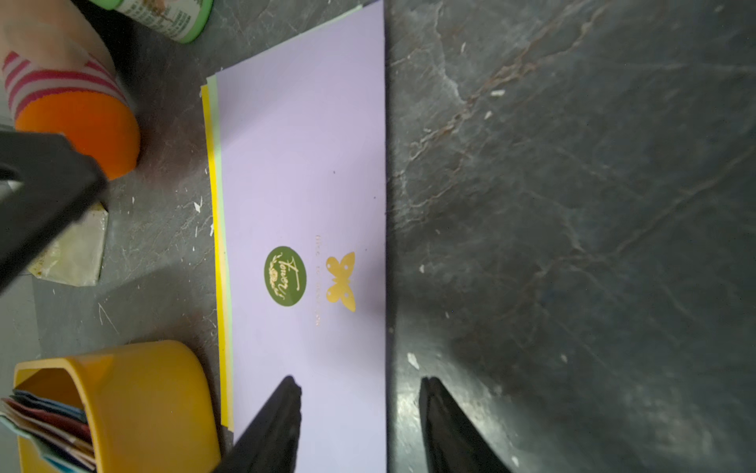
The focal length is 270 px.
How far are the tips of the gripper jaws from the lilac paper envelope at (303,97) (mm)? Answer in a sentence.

The lilac paper envelope at (303,97) sits 131 mm from the gripper's fingertips.

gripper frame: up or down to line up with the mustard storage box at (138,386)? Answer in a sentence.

To aim directly at the mustard storage box at (138,386), the end effector must shift, in its own frame, down.

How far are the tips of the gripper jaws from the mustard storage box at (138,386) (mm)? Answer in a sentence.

The mustard storage box at (138,386) sits 156 mm from the gripper's fingertips.

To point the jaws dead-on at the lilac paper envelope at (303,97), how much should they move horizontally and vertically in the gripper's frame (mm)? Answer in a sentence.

To center the lilac paper envelope at (303,97) on the tool axis, the gripper moves 34 mm left and 87 mm up.

